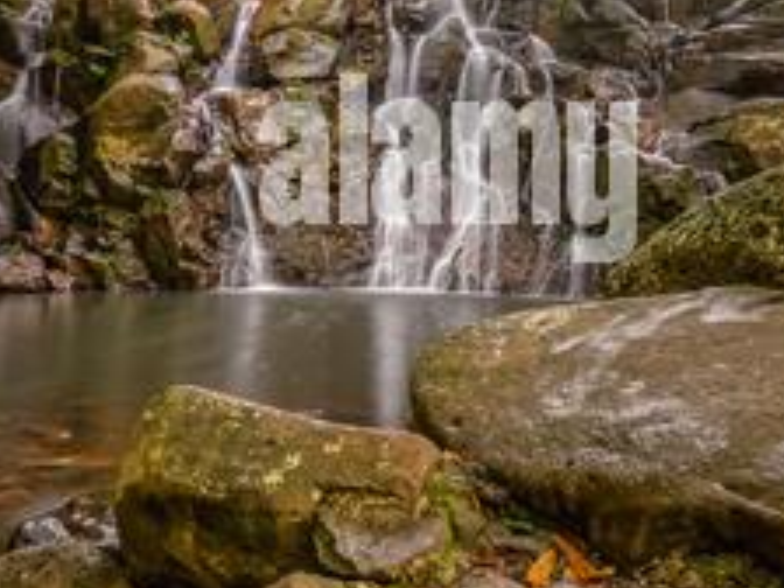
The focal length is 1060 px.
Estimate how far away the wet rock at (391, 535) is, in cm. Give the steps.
Endpoints: (314, 528), (451, 549)
Physical span ≈ 36.3 cm
Span in pixels = √((451 - 314)² + (549 - 528)²) = 139 px
Depth = focal length · physical span / span in pixels = 1060 · 36.3 / 139 = 276.8 cm
